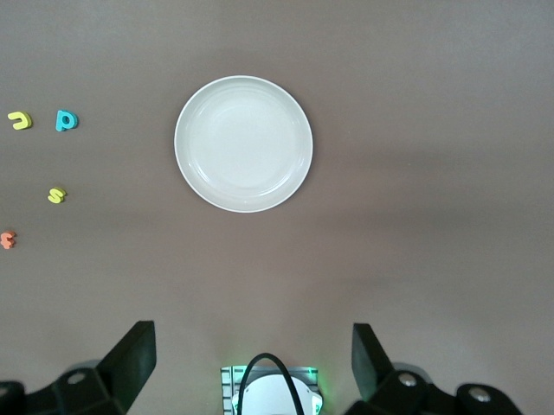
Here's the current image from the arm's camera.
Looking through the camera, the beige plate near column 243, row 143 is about 49.9 centimetres away.
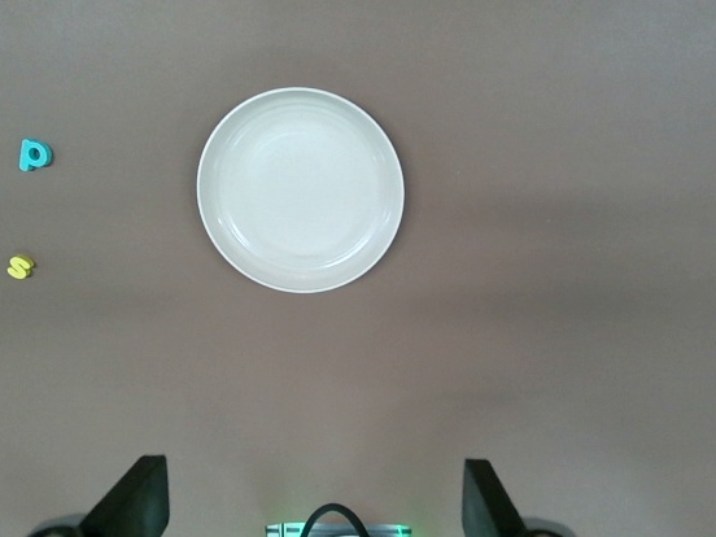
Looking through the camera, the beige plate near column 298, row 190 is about 50.3 centimetres away.
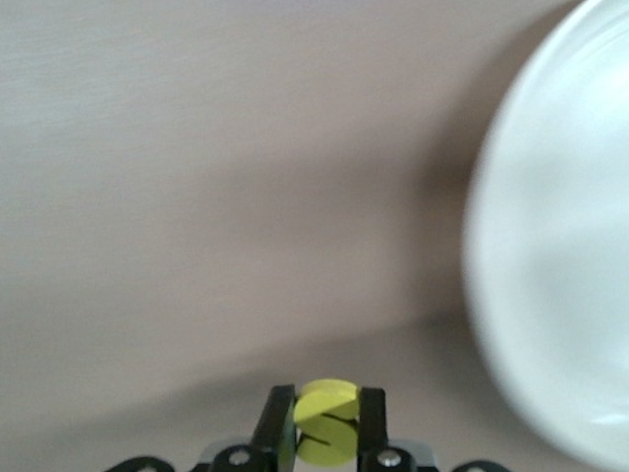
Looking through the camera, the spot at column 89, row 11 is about 17.5 centimetres away.
